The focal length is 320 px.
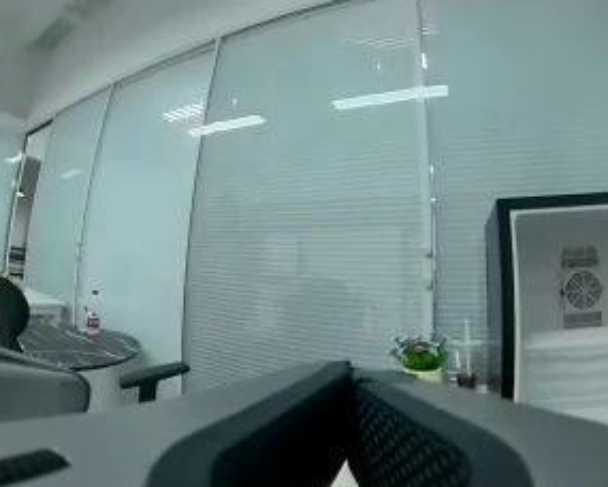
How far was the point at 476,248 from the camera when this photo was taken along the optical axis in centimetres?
93.5

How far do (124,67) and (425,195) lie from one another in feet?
7.749

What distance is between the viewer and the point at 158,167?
1.713 m

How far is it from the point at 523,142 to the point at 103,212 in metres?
2.306

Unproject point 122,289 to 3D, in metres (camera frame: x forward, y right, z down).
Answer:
(1.759, -1.036, 0.277)

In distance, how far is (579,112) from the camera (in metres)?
0.787

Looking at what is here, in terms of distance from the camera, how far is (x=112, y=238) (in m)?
1.864

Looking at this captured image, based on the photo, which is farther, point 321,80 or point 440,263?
point 321,80

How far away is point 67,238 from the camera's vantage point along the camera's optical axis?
2180 millimetres

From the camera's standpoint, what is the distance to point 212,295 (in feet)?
4.683

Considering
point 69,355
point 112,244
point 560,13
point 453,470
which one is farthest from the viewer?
point 112,244

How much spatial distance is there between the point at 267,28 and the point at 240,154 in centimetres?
72.2

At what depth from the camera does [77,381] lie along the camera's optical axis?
0.469 feet

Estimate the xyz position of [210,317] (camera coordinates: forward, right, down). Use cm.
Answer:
(142.5, -41.8, 33.0)

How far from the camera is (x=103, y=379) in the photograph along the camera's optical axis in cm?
171.1

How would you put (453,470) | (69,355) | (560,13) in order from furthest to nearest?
(69,355)
(560,13)
(453,470)

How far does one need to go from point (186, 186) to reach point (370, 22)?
118.0 centimetres

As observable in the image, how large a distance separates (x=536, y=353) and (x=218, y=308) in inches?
47.03

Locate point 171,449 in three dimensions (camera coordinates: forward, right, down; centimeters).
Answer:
(5.5, -2.5, 3.9)

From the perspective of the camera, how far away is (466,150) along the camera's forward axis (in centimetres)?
97.1

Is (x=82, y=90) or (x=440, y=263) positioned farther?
(x=82, y=90)

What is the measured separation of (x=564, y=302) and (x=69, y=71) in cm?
406.8

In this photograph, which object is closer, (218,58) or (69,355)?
(69,355)
